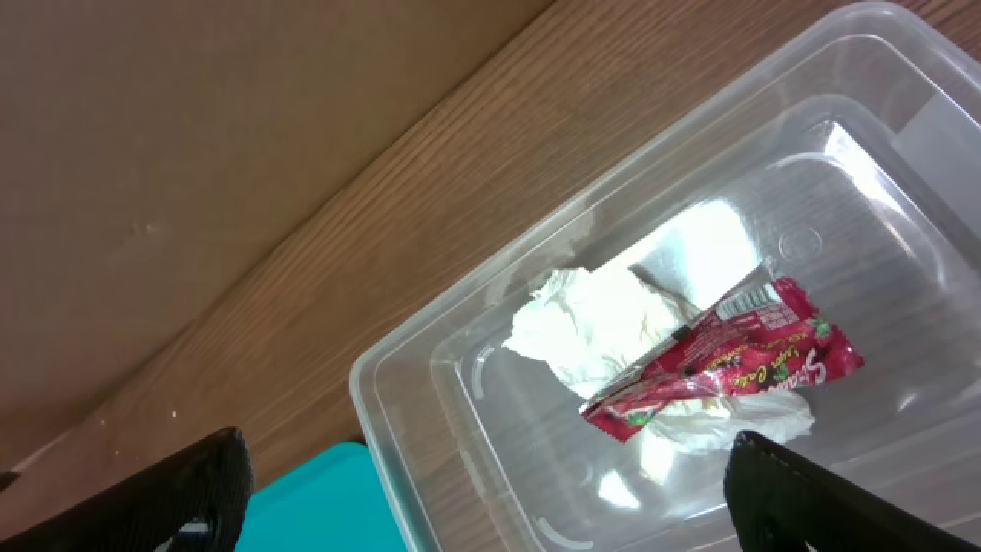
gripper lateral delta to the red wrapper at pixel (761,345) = 0.14 m to the right.
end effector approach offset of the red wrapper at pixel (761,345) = 0.14 m.
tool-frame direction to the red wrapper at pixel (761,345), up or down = Down.
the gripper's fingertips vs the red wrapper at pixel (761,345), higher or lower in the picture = Lower.
